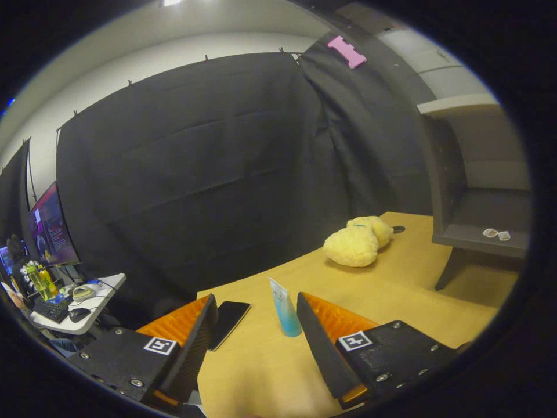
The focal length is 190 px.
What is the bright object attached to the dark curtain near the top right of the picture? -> A pink, bone-shaped object
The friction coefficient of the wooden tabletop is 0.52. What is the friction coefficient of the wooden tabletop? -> The friction coefficient of the wooden tabletop is 0.52.
Which one is closer to the lens, the spot at pixel (287, 106) or the wooden table near (404, 290), in this image? Answer in JSON. -> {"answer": "wooden table near (404, 290)"}
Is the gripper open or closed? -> Open
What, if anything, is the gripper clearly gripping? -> Nothing clearly gripped
Depth reading at the spot at pixel (247, 111)? [cm] Answer in JSON. -> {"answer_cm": 88.4}
Out of the yellow plush toy near (357, 242) and the phone near (228, 322), which one is the farther away? Answer in JSON. -> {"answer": "yellow plush toy"}
